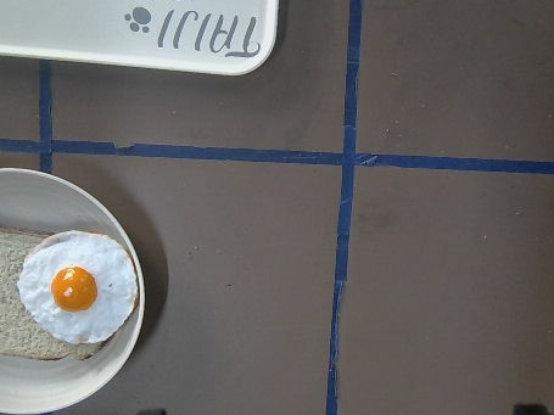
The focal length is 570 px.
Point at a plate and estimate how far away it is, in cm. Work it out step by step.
Pixel: (20, 197)
Edge pixels: (23, 169), (23, 413)
Span in pixels = 413 - 169 = 244 px
True span: about 19.8 cm
Distance = focal length * true span / span in pixels = 570 * 19.8 / 244 = 46.3 cm
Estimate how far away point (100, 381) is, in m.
0.451
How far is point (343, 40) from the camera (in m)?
0.448
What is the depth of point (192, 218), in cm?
46.4
